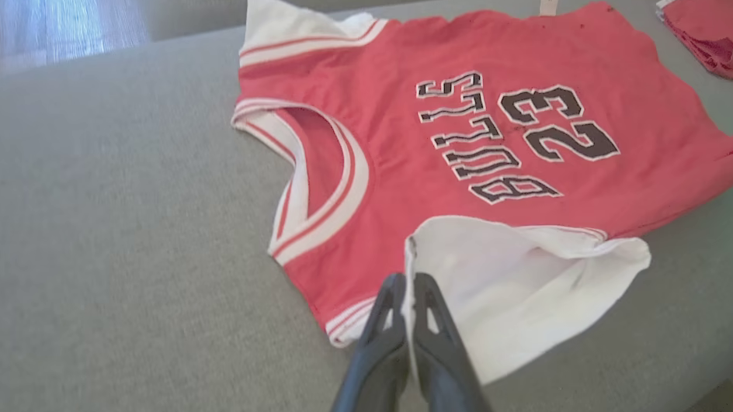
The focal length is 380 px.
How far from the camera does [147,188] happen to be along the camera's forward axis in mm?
278

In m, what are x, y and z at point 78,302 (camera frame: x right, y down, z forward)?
(-0.166, 0.056, 0.227)

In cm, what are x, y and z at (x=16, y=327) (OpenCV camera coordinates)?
(-19.7, 6.8, 21.9)

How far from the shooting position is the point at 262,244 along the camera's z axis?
250 mm

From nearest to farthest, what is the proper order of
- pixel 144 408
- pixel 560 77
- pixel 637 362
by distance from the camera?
1. pixel 144 408
2. pixel 637 362
3. pixel 560 77

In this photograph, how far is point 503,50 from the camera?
39.0 cm

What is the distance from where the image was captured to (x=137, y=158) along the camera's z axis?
0.30 m

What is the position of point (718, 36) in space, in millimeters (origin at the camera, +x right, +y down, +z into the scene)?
(425, -210, 427)

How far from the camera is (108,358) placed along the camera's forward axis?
0.21 metres

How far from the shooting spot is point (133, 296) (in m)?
0.23

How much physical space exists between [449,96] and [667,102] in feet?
0.74

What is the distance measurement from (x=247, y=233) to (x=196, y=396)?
101 millimetres

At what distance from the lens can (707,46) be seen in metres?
0.43

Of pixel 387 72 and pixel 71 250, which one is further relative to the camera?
pixel 387 72

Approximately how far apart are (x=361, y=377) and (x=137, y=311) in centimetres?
20.5

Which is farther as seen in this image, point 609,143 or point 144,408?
point 609,143

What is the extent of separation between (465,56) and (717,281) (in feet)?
0.97

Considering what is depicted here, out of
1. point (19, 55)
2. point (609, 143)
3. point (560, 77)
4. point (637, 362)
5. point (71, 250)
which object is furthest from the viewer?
point (19, 55)

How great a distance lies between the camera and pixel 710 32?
0.44 meters

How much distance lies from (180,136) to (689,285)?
0.40 metres

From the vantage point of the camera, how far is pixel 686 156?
1.009ft

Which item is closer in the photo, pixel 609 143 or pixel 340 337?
pixel 340 337

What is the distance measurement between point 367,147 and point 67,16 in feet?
4.29
